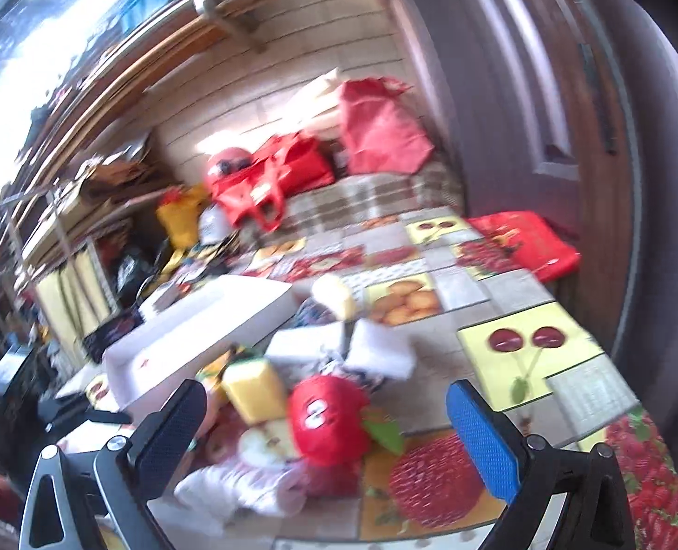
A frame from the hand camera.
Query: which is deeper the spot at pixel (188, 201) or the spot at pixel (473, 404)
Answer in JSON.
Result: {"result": "spot at pixel (188, 201)"}
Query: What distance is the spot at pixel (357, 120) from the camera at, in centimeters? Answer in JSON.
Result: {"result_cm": 77.3}
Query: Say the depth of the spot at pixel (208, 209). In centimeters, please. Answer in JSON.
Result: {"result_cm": 109.1}
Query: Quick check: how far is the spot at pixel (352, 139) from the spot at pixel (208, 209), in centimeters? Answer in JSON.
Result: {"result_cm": 66.5}
